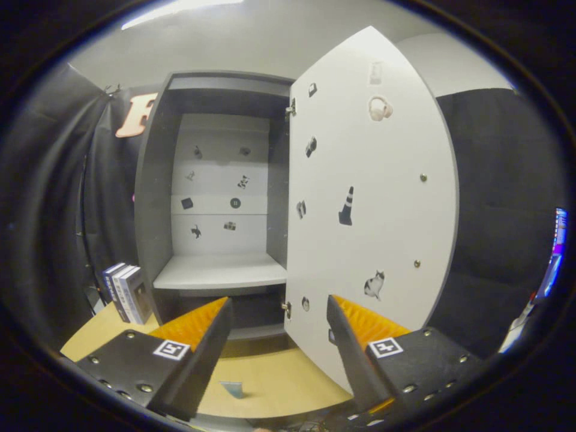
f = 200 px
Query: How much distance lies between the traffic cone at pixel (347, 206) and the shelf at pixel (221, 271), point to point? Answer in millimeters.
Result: 385
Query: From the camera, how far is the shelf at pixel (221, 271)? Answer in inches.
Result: 19.4
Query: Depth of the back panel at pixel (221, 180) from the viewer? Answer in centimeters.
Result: 68.1
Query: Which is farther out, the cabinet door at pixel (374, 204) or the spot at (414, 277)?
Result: cabinet door at pixel (374, 204)
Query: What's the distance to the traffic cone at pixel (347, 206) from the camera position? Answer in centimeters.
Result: 29.4
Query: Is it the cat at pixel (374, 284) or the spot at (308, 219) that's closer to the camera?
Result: cat at pixel (374, 284)
